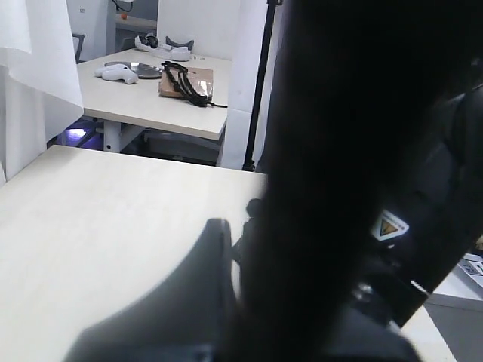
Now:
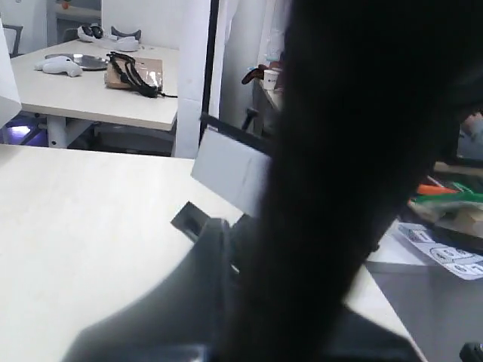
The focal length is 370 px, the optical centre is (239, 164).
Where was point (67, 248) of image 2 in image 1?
[117, 251]
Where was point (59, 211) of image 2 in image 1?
[111, 214]
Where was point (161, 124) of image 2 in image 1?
[209, 133]
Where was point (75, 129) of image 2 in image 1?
[128, 134]
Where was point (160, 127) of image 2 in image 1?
[208, 136]
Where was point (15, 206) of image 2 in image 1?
[72, 206]
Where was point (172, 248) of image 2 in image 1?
hidden
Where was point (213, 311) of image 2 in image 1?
on the gripper
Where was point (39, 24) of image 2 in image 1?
[101, 33]
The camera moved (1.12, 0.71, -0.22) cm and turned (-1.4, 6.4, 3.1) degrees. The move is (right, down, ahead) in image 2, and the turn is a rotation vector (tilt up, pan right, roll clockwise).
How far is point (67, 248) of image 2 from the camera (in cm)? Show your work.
In image 1: (117, 251)
Lens distortion: small
Corrected for the turn = (117, 251) rotated by (1.4, -6.4, -3.1) degrees = (75, 253)
Disparity in x = 75 - 67 = 8 px, too small to triangulate
Depth ≈ 54.5 cm
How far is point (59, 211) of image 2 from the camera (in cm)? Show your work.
In image 1: (111, 214)
Lens distortion: small
Corrected for the turn = (111, 214) rotated by (1.4, -6.4, -3.1) degrees = (66, 215)
Disparity in x = 66 - 59 = 7 px, too small to triangulate
Depth ≈ 62.5 cm
